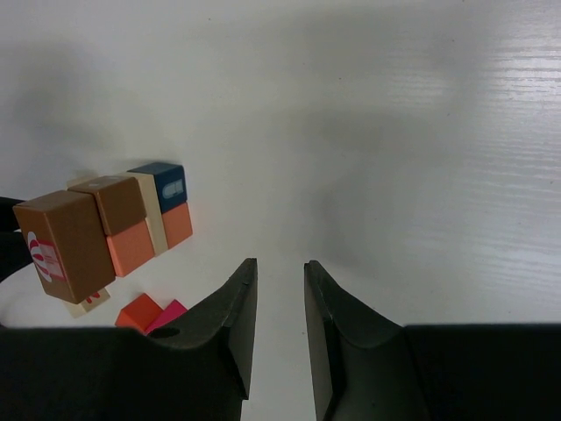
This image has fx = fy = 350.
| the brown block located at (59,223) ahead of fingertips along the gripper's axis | 37 millimeters |
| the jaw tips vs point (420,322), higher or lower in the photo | Higher |
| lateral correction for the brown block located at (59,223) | Left: 119 millimeters |
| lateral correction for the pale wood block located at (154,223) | Left |
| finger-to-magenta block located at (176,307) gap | 213 millimeters |
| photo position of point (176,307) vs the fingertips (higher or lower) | Lower |
